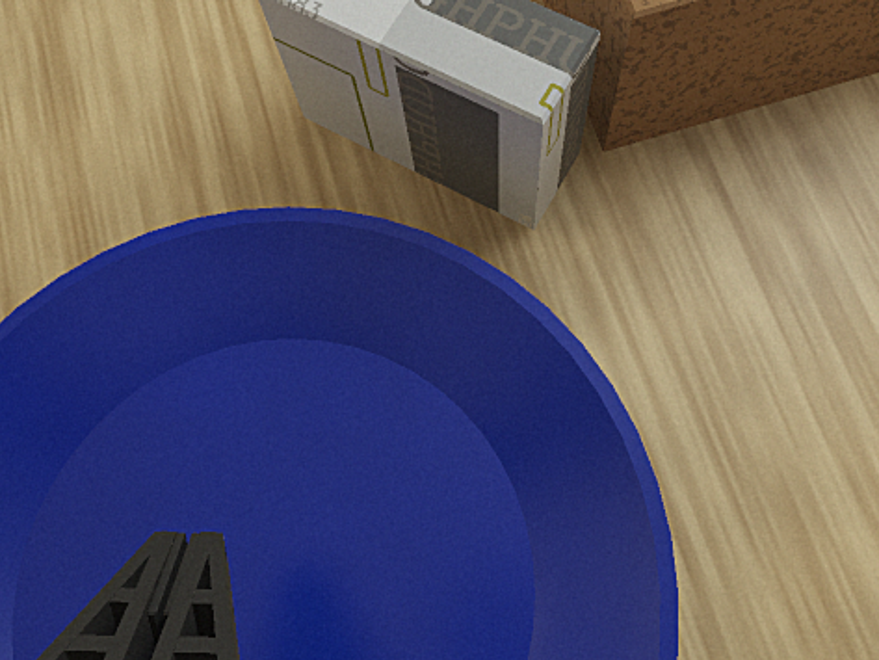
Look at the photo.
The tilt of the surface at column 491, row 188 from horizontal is 90 deg.
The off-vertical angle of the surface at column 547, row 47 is 90 deg.
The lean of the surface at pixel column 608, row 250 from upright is 90 deg.
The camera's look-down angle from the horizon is 71 deg.
